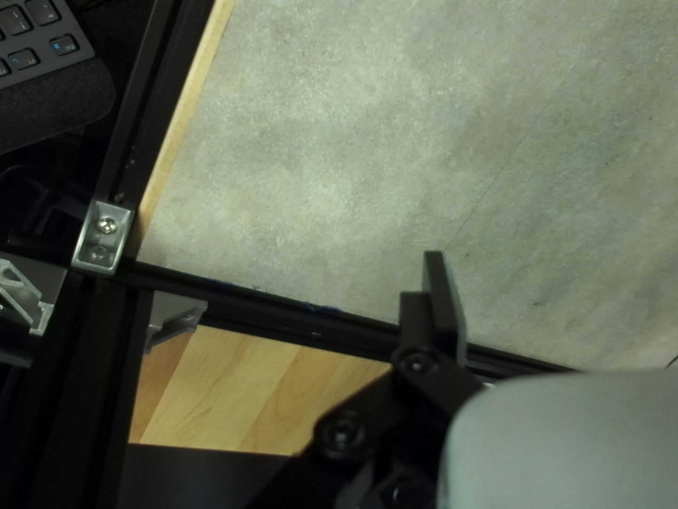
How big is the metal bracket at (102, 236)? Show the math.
True size ≈ 3.4 cm
Opposite edges: (92, 271), (113, 204)
Apparent size = √((113 - 92)² + (271 - 204)²) = 70 px
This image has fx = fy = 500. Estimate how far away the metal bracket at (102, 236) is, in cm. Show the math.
Depth = focal length · true size / apparent size = 500 · 3.4 / 70 = 24.3 cm
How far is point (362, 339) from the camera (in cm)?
33.0
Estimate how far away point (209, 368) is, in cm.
34.3
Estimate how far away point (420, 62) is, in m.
0.249
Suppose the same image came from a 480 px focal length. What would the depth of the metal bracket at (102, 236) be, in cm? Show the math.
Depth = focal length · true size / apparent size = 480 · 3.4 / 70 = 23.3 cm
